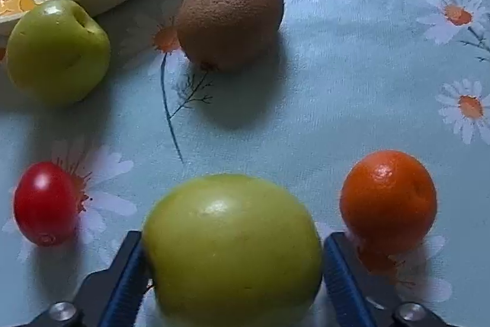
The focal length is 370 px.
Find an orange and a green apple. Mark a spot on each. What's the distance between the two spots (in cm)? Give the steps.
Orange: pixel (388, 194), depth ≈ 11.0 cm
Green apple: pixel (231, 245), depth ≈ 9.0 cm
Difference across the image ≈ 5.2 cm
Depth difference = 11.0 - 9.0 = 2.0 cm
Distance = √(difference across the image² + depth difference²) = √(5.2² + 2.0²) = 5.6 cm
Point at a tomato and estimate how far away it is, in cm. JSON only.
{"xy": [47, 197], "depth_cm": 12.6}
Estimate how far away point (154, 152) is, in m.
0.16
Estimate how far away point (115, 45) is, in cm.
19.6
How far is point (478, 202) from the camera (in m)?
0.13
